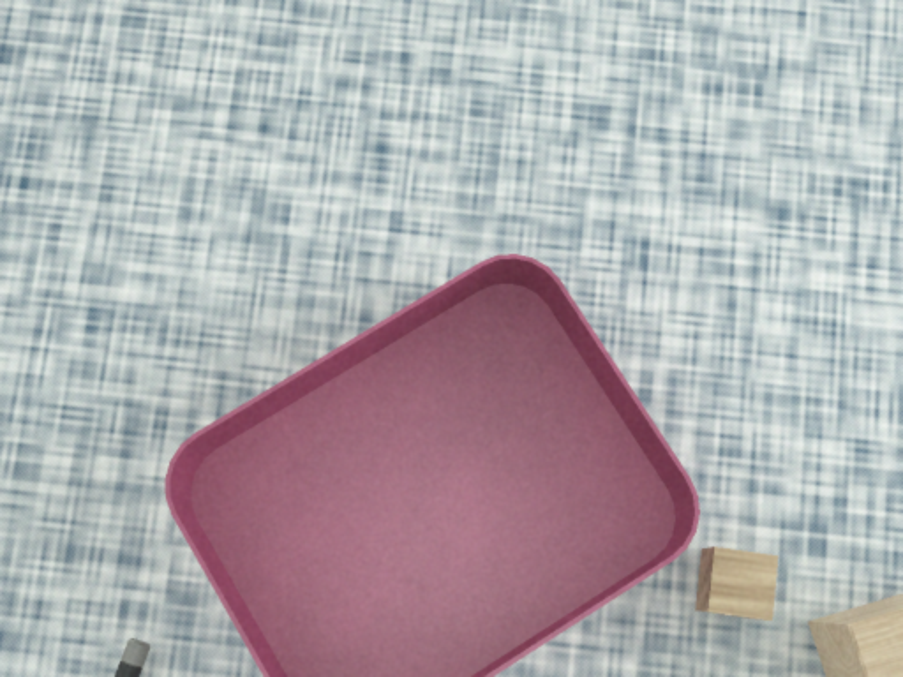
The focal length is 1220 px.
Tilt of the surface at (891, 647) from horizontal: 0°
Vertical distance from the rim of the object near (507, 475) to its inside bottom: 4.9 centimeters
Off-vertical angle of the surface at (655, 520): 90°
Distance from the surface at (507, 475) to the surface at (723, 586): 11.8 centimeters
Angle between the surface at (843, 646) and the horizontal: 90°
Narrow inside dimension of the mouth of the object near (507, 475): 16.2 centimeters
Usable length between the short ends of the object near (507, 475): 20.9 centimeters
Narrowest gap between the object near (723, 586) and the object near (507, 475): 1.4 centimeters
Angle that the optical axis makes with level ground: 78°
